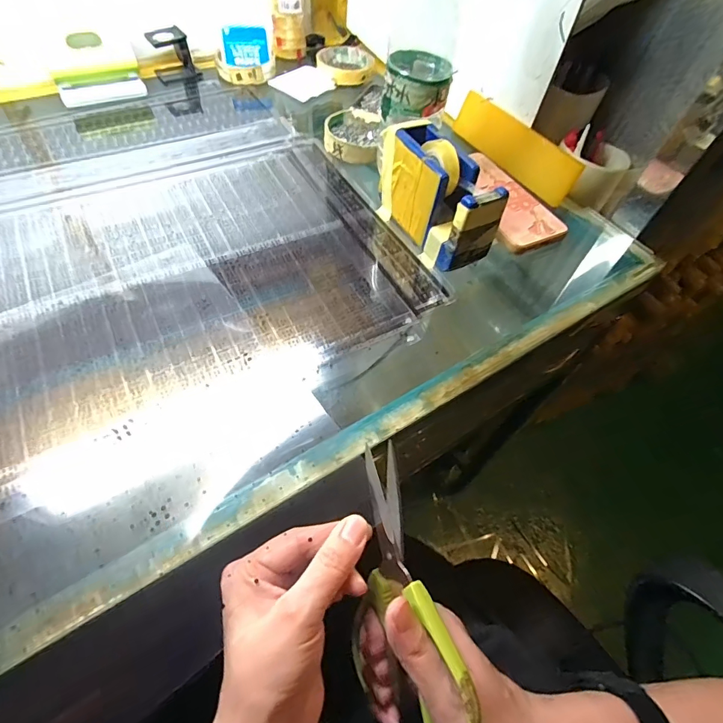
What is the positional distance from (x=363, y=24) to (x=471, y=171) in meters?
0.501

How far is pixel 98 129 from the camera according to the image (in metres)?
0.614

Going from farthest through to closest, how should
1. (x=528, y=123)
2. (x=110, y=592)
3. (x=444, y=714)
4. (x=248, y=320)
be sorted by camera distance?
(x=528, y=123) → (x=248, y=320) → (x=110, y=592) → (x=444, y=714)

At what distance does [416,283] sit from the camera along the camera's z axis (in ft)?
1.282

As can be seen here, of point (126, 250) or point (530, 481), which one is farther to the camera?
point (530, 481)

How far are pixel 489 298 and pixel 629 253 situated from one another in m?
0.201

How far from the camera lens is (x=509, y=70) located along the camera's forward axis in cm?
48.6

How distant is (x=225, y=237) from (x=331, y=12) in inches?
21.84

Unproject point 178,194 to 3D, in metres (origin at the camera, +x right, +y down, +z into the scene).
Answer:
(-0.191, -0.174, 0.435)

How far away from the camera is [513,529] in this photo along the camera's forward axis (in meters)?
1.076

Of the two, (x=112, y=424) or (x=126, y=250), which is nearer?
(x=112, y=424)

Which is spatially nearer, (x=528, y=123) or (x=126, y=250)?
(x=126, y=250)

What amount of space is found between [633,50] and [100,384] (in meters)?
0.653

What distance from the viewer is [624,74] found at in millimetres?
497

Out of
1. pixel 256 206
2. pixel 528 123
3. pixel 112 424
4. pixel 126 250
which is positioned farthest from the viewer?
pixel 528 123

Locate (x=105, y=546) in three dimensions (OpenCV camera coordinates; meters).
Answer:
(-0.150, 0.108, 0.244)

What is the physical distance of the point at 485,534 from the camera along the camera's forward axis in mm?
1065

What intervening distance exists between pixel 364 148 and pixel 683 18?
0.350m

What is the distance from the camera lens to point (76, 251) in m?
0.377

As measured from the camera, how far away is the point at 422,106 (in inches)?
16.02

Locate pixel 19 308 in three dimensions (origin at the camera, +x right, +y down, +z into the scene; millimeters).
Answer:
(-279, -43, 340)

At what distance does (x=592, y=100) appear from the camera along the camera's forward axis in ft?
1.660

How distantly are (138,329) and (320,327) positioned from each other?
0.146 m
